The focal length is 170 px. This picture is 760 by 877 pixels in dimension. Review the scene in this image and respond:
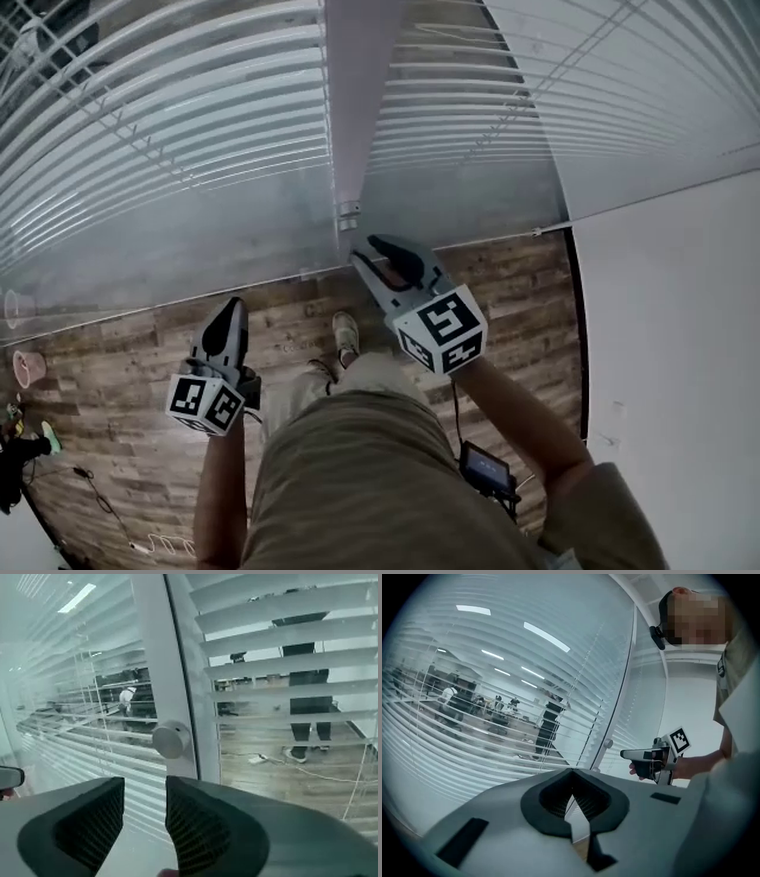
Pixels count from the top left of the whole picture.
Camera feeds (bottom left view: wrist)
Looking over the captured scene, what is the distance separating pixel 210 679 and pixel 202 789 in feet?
0.298

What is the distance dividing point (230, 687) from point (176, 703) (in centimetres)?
5.1

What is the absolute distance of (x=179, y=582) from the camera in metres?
0.121

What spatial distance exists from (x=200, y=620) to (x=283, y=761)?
0.466 feet

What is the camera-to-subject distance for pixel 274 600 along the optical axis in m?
0.108

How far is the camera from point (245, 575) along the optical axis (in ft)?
0.347

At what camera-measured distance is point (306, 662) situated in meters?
0.118

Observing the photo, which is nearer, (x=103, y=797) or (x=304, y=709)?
(x=103, y=797)

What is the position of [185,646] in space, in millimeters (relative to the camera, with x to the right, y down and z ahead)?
(-1, -69, 144)

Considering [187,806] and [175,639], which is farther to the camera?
[175,639]

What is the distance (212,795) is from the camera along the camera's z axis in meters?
0.087

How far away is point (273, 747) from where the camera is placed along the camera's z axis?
0.515 ft

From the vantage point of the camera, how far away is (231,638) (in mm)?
128

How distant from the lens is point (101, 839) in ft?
0.270

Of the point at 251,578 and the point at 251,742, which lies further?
the point at 251,742

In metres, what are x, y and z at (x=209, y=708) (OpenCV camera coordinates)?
(0.019, -0.015, 0.158)

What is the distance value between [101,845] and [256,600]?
0.623 feet
